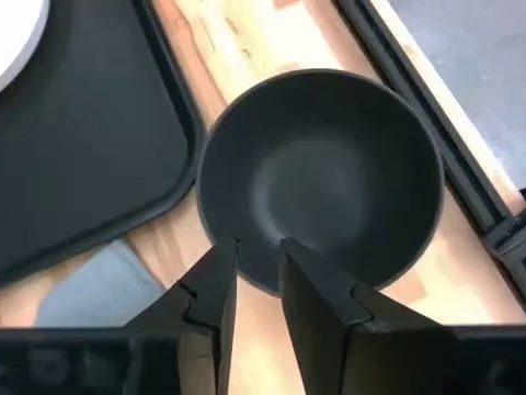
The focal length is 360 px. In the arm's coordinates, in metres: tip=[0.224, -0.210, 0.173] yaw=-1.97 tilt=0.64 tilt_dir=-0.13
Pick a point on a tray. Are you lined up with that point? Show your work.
Tray: pixel (24, 180)
Where the gripper would land if lowered vertically: (288, 278)
Error right in the image ≈ -0.247 m
Error up in the image ≈ 0.092 m
Image right, in the arm's axes = (cos(yaw), sin(yaw)) = (cos(-1.97), sin(-1.97)) = (-0.389, -0.921)
Image up, in the arm's axes = (-sin(yaw), cos(yaw)) = (0.921, -0.389)
Move = error right · image right + error up · image up = -0.247 · (-0.389, -0.921) + 0.092 · (0.921, -0.389) = (0.181, 0.192) m
Goal = tip + move = (0.224, -0.210) + (0.181, 0.192) = (0.405, -0.018) m
Length of the move = √(0.181² + 0.192²) = 0.264 m
Lined up (within 0.02 m)? 0.264 ≥ 0.02, so no
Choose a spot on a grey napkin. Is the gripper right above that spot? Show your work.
Grey napkin: pixel (112, 289)
Where the gripper would land if lowered vertically: (288, 278)
Error right in the image ≈ -0.144 m
Error up in the image ≈ -0.009 m
Image right, in the arm's axes = (cos(yaw), sin(yaw)) = (cos(-1.97), sin(-1.97)) = (-0.389, -0.921)
Image up, in the arm's axes = (-sin(yaw), cos(yaw)) = (0.921, -0.389)
Move = error right · image right + error up · image up = -0.144 · (-0.389, -0.921) + (-0.009) · (0.921, -0.389) = (0.048, 0.136) m
Goal = tip + move = (0.224, -0.210) + (0.048, 0.136) = (0.272, -0.074) m
Length of the move = √(0.048² + 0.136²) = 0.144 m
Lined up (within 0.02 m)? 0.144 ≥ 0.02, so no
